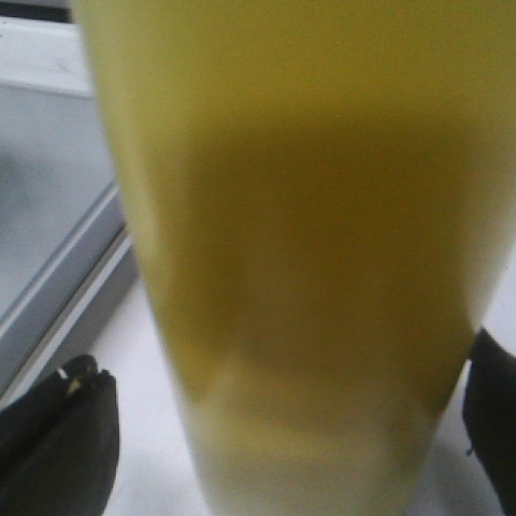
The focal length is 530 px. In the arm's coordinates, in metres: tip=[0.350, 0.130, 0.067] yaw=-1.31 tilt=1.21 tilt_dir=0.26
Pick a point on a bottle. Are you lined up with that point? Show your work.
Bottle: pixel (313, 215)
Going straight down, the gripper lands at: (292, 500)
Error right in the image ≈ 0.003 m
Error up in the image ≈ -0.015 m (measured in the arm's xy plane; from this camera angle, the point appears above the landing spot)
Image right, in the arm's axes = (cos(yaw), sin(yaw)) = (cos(-1.31), sin(-1.31)) = (0.258, -0.966)
Image up, in the arm's axes = (-sin(yaw), cos(yaw)) = (0.966, 0.258)
Move = error right × image right + error up × image up = 0.003 × (0.258, -0.966) + (-0.015) × (0.966, 0.258) = (-0.014, -0.007) m
Goal = tip + move = (0.350, 0.130) + (-0.014, -0.007) = (0.336, 0.123) m
Distance to move = √((-0.014)² + (-0.007)²) = 0.016 m
Lined up (within 0.02 m)? 0.016 < 0.02, so yes
